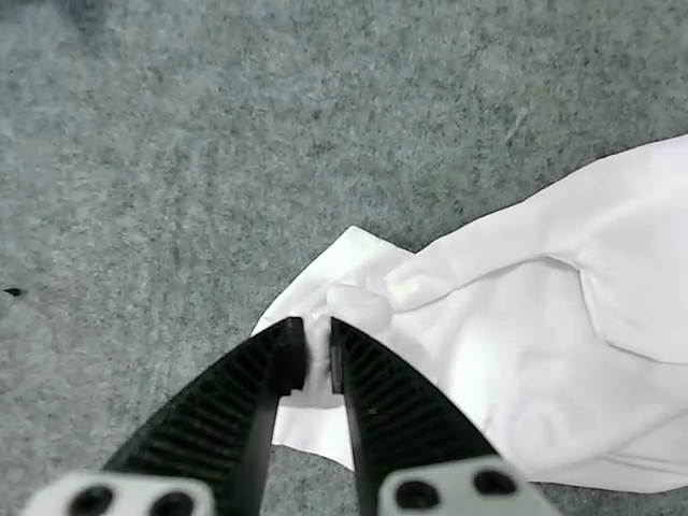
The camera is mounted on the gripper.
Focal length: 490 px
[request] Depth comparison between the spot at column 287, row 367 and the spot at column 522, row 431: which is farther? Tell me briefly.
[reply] The spot at column 522, row 431, I'd say.
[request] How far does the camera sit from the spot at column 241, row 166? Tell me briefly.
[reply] About 20.0 cm from the camera.
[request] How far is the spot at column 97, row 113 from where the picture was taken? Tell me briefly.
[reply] The camera is 20.0 cm from the spot at column 97, row 113.
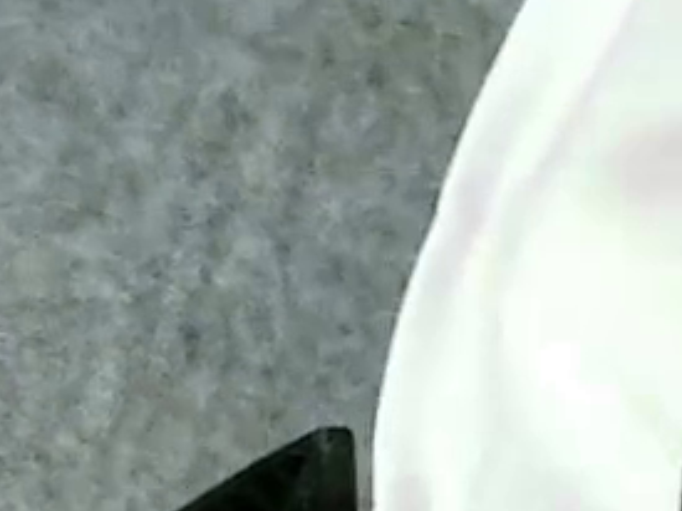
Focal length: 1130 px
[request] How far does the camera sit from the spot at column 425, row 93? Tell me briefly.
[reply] About 18.4 cm from the camera.
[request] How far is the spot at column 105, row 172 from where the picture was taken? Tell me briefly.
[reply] The camera is 19.0 cm from the spot at column 105, row 172.
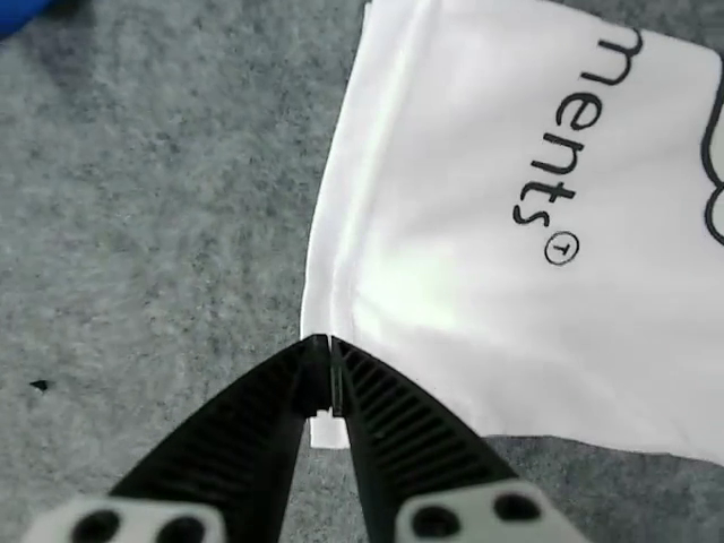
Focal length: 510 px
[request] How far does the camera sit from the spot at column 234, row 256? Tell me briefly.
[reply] About 17.6 cm from the camera.
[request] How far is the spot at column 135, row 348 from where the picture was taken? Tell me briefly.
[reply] The camera is 19.0 cm from the spot at column 135, row 348.
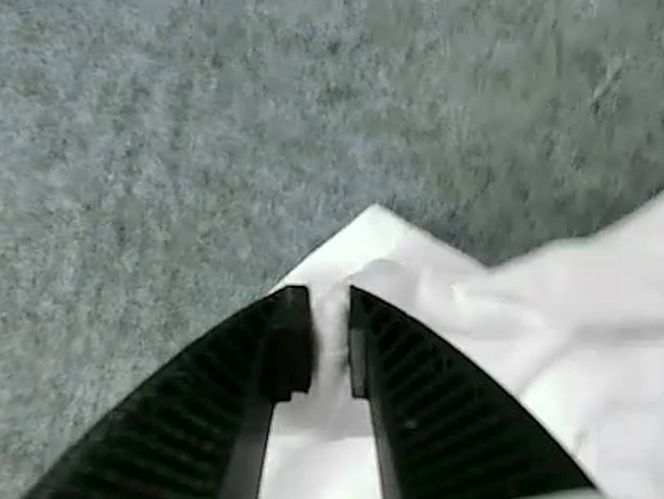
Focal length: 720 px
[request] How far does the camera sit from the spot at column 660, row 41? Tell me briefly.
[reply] About 20.4 cm from the camera.
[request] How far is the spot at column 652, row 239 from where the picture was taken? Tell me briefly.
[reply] The camera is 19.0 cm from the spot at column 652, row 239.
